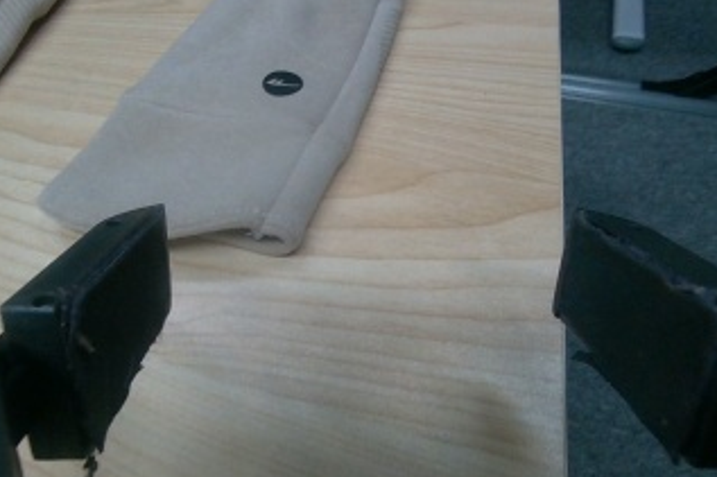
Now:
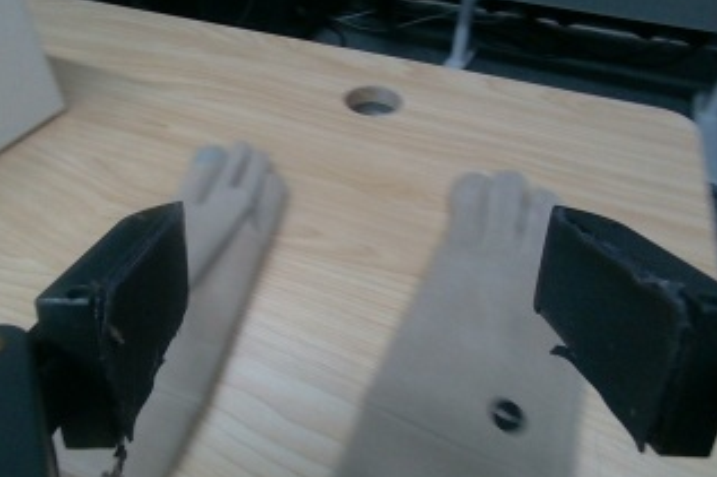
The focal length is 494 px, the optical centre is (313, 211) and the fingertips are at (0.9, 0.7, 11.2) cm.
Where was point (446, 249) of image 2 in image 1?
out of view
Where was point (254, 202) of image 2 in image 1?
out of view
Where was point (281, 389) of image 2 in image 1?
[40, 121]
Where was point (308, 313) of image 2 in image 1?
[87, 57]
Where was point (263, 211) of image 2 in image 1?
out of view
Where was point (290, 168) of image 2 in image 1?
out of view
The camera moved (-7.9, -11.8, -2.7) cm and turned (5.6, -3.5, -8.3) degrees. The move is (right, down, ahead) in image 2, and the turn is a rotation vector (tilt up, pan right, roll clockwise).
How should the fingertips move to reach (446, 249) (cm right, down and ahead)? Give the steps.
Same point in image 1: out of view, so can't triangulate
Depth by eye ≈ 29.0 cm
Right of the camera = (x - centre x) × depth / focal length = (446 - 313) × 29.0 / 494 = 7.8 cm
Down from the camera = (y - centre y) × depth / focal length = (249 - 211) × 29.0 / 494 = 2.2 cm
Offset = (right, down, depth) - fingertips = (7.8, 2.2, 29.0) - (0.9, 0.7, 11.2) = (6.9, 1.5, 17.8) cm
Is that point where the fingertips would close? no
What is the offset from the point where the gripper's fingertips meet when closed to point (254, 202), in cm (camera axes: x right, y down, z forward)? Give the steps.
Same point in image 1: out of view, so can't triangulate
Depth by eye ≈ 31.0 cm
Right of the camera = (x - centre x) × depth / focal length = (254 - 313) × 31.0 / 494 = -3.7 cm
Down from the camera = (y - centre y) × depth / focal length = (202 - 211) × 31.0 / 494 = -0.6 cm
Offset = (right, down, depth) - fingertips = (-3.7, -0.6, 31.0) - (0.9, 0.7, 11.2) = (-4.6, -1.3, 19.8) cm
Is that point where the fingertips would close? no
